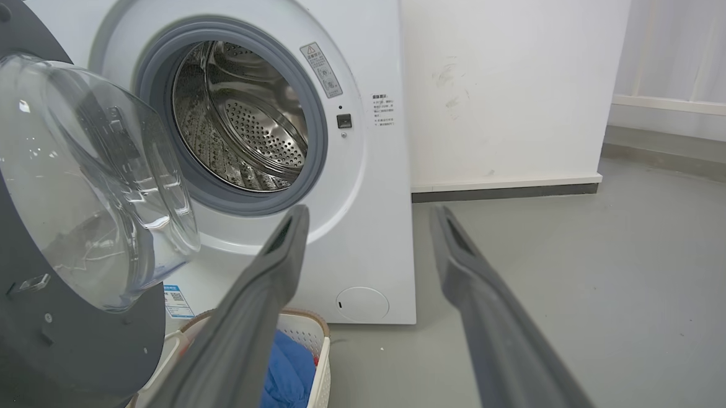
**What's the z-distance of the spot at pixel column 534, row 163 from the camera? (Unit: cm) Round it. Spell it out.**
One hundred six centimetres.

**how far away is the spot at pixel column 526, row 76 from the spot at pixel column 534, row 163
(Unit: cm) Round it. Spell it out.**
Thirty centimetres.

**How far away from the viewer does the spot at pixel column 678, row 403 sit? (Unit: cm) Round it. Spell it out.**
Forty-nine centimetres.

